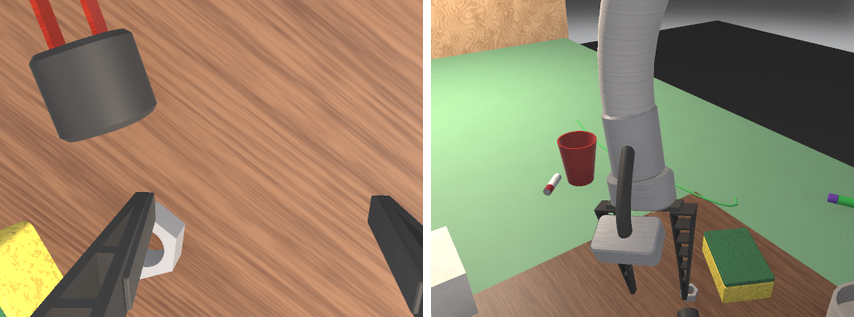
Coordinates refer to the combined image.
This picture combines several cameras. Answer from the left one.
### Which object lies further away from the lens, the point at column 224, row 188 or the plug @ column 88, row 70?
point at column 224, row 188

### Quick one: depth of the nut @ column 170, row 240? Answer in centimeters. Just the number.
14

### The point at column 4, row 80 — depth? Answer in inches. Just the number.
6

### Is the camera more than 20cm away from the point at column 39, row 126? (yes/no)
No

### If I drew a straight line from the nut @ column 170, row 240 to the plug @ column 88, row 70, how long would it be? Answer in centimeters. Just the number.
6

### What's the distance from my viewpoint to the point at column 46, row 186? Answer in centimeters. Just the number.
16

